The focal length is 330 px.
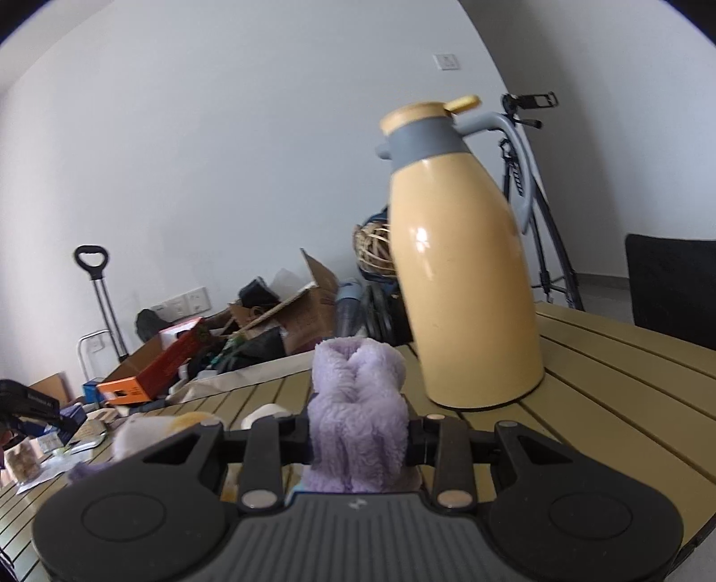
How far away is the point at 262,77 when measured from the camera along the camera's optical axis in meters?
1.027

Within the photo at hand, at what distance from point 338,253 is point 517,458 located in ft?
3.673

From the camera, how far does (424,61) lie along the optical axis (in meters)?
1.045

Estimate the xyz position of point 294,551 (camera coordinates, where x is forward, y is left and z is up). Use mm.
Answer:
(42, 10, -36)

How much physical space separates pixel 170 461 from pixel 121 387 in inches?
33.04

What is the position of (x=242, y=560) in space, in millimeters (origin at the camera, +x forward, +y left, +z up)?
(39, 18, -36)

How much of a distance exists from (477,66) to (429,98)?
1.067ft

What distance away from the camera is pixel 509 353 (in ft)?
0.974

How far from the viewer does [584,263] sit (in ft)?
6.853

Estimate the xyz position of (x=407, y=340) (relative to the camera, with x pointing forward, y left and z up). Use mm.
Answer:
(632, -89, -33)

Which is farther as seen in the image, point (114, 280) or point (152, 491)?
point (114, 280)

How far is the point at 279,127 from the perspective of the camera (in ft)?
3.515

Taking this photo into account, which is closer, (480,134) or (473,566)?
(473,566)

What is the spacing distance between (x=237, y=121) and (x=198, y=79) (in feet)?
1.078

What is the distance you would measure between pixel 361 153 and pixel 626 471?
1196 mm

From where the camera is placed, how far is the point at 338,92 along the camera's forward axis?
1059mm

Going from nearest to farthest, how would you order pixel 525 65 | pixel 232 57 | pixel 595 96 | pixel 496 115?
pixel 496 115
pixel 232 57
pixel 595 96
pixel 525 65

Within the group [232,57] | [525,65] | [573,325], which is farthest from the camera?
[525,65]

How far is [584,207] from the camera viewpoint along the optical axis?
6.258ft

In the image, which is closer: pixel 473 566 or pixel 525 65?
pixel 473 566

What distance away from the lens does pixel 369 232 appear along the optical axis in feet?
3.365

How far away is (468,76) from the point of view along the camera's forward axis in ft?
3.473

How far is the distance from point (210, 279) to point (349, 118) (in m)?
0.796
